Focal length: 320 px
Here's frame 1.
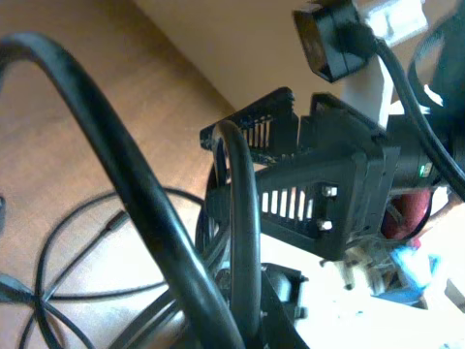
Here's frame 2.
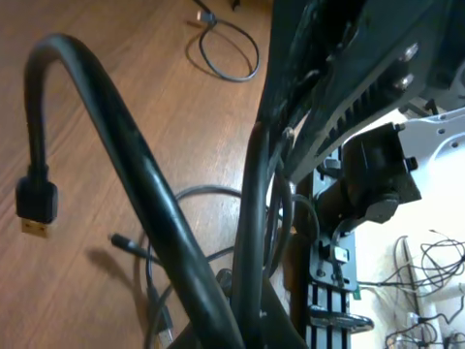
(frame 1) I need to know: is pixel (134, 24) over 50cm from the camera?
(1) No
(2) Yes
(2) Yes
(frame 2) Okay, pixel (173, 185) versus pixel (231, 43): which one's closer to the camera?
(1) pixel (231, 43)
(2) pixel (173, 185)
(2) pixel (173, 185)
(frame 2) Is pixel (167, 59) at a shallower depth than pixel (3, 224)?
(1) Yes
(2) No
(2) No
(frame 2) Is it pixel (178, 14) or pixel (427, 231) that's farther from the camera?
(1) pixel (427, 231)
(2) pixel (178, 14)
(1) pixel (427, 231)
